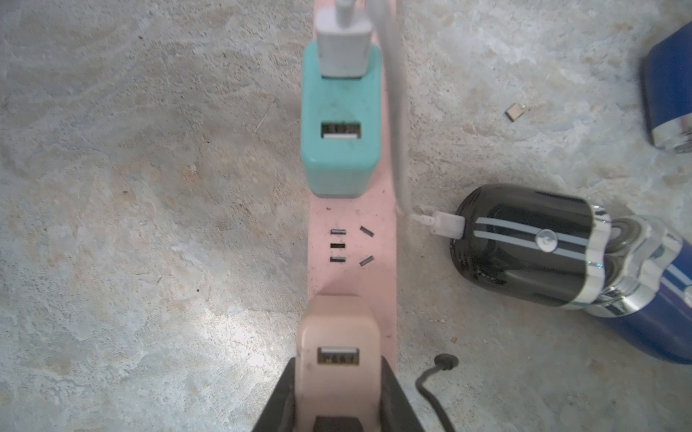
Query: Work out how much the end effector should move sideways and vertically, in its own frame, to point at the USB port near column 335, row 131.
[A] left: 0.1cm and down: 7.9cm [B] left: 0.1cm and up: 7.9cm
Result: B
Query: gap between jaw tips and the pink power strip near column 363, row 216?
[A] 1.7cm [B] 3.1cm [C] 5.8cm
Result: C
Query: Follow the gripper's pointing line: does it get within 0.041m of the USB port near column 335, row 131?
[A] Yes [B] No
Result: B
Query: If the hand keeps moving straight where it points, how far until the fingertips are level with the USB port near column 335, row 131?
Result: 2.1cm
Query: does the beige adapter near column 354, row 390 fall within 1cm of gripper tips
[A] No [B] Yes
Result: A
